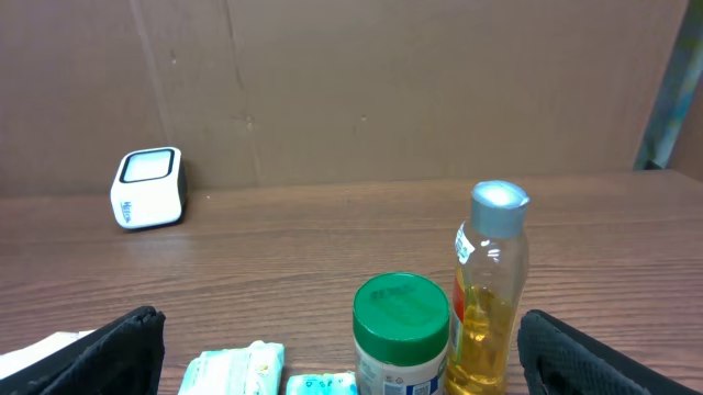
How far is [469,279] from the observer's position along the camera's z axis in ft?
0.73

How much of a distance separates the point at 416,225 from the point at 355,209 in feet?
0.33

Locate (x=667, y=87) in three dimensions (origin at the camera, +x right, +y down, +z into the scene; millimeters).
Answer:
(507, -173, 561)

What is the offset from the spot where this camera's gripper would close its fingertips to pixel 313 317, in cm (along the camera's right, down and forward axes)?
(-3.4, 8.4, 25.2)

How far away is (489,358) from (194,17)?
57.3 centimetres

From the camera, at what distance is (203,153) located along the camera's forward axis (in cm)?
62.0

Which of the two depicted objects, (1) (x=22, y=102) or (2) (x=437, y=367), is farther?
(1) (x=22, y=102)

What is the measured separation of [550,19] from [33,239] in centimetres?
82.7

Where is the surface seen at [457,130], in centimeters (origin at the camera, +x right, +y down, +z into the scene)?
(18.2, -11.0, 59.4)

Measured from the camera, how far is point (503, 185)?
0.699 ft

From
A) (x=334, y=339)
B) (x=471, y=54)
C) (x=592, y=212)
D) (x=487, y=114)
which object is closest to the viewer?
(x=334, y=339)

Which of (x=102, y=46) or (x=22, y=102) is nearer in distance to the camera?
(x=102, y=46)

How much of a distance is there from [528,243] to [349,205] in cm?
25.5

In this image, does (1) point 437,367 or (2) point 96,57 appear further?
(2) point 96,57

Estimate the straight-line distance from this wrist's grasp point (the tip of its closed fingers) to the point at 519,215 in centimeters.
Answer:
15.0

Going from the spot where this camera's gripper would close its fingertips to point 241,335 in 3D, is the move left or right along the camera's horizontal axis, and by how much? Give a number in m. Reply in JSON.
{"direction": "left", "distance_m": 0.100}

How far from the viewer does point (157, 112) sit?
592 mm

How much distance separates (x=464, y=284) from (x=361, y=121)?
0.41 m

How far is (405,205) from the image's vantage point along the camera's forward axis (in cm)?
54.8

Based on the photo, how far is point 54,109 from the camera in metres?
0.60

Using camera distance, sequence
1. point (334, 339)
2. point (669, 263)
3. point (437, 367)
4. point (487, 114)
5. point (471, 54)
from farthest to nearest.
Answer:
1. point (487, 114)
2. point (471, 54)
3. point (669, 263)
4. point (334, 339)
5. point (437, 367)

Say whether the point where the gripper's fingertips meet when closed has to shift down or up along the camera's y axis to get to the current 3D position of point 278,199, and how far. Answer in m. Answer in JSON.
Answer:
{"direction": "up", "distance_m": 0.029}

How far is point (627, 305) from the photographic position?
33.6 cm

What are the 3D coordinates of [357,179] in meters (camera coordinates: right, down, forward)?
(0.017, -0.029, 0.635)

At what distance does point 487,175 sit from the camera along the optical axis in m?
0.63

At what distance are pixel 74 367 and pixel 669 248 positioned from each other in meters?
0.55

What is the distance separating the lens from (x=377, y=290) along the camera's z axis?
0.828 ft
